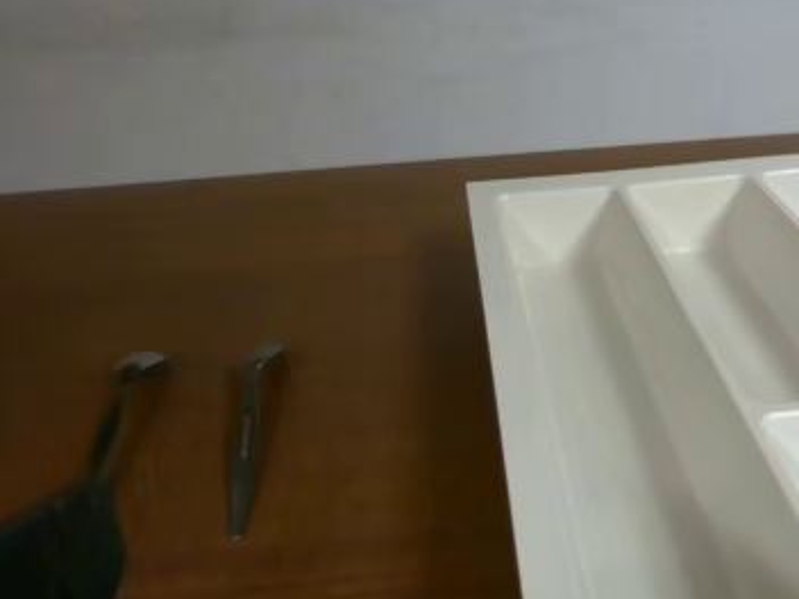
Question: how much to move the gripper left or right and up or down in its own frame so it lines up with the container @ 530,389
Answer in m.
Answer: 0.021 m right, 0.100 m down

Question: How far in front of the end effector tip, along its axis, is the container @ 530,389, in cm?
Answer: 16.2 cm

